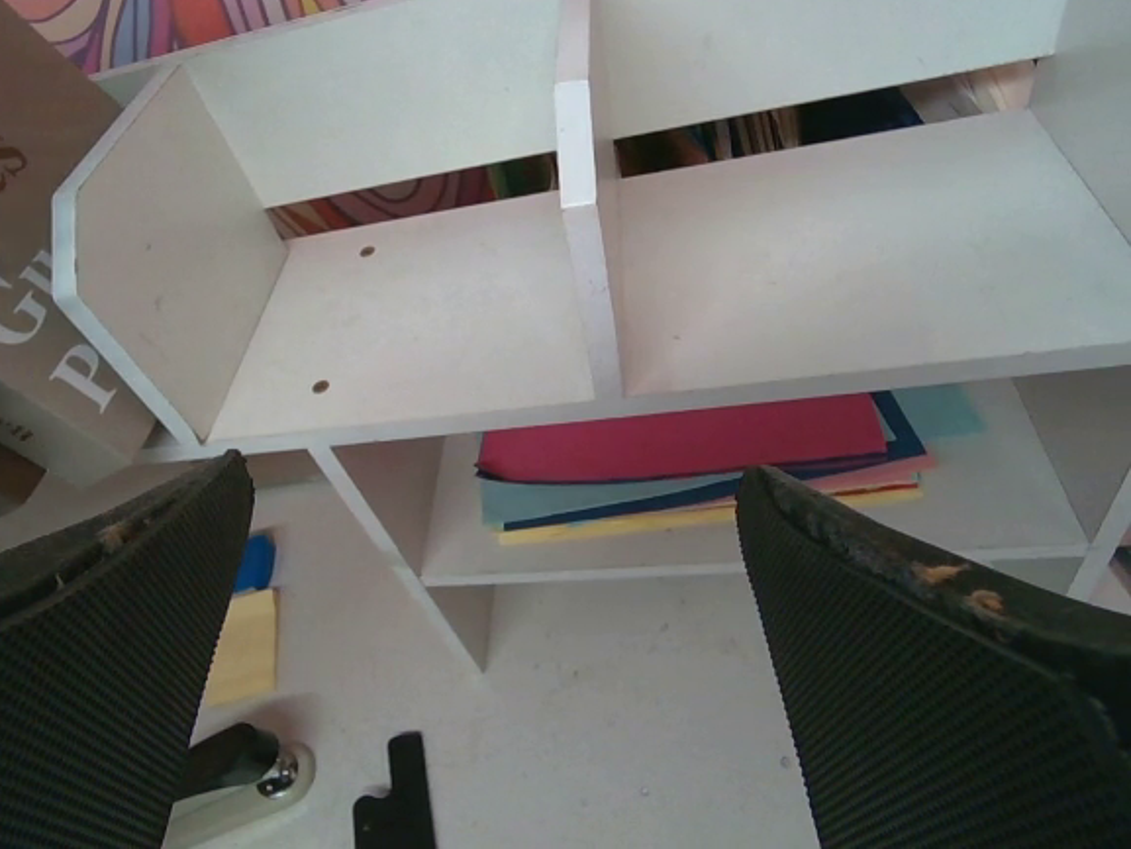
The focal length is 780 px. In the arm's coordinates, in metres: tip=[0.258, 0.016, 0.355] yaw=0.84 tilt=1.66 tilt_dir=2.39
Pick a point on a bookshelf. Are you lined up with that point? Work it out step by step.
Bookshelf: pixel (941, 251)
Spot straight below the gripper: (596, 702)
Gap right in the picture ≈ 0.149 m
Gap up in the picture ≈ 0.158 m
Picture right, in the arm's axes = (cos(yaw), sin(yaw)) = (cos(0.84), sin(0.84)) = (0.667, 0.745)
Picture up, in the arm's axes = (-sin(yaw), cos(yaw)) = (-0.745, 0.667)
Move = gap right × picture right + gap up × picture up = 0.149 × (0.667, 0.745) + 0.158 × (-0.745, 0.667) = (-0.018, 0.216) m
Goal = tip + move = (0.258, 0.016) + (-0.018, 0.216) = (0.240, 0.232) m
Distance to move = √((-0.018)² + 0.216²) = 0.217 m
Lined up (within 0.02 m)? 0.217 ≥ 0.02, so no
